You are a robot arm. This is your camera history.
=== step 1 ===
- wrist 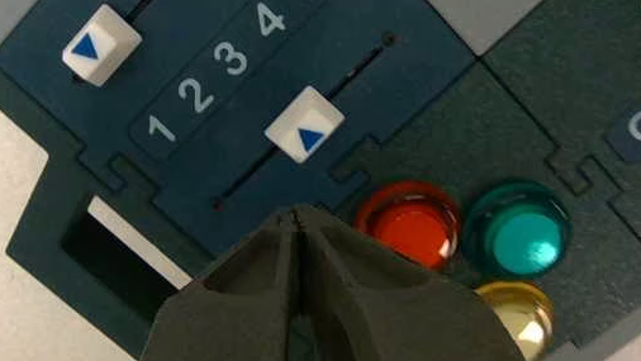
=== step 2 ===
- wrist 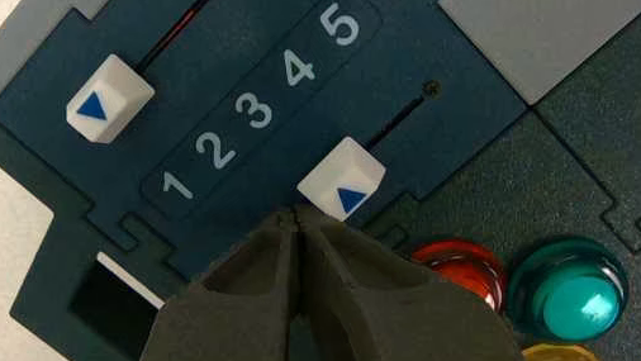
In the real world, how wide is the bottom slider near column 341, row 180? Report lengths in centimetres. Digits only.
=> 1.9
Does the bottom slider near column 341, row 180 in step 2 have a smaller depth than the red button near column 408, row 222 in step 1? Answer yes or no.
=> Yes.
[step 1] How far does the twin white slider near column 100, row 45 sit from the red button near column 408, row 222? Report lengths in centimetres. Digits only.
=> 10.0
